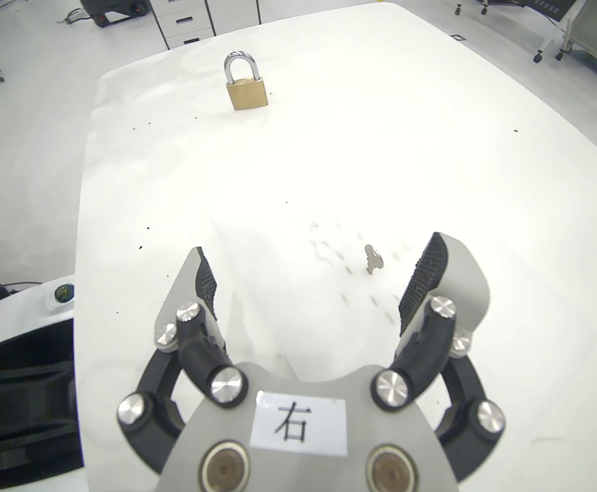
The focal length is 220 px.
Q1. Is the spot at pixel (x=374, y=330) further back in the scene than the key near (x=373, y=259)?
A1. No.

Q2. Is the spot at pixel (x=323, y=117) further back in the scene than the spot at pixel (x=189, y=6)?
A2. No.

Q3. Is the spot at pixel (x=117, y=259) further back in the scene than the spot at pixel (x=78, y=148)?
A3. No.

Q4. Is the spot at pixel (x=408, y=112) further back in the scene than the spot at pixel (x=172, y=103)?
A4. No.

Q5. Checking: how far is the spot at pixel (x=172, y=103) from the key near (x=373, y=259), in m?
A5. 0.360 meters.

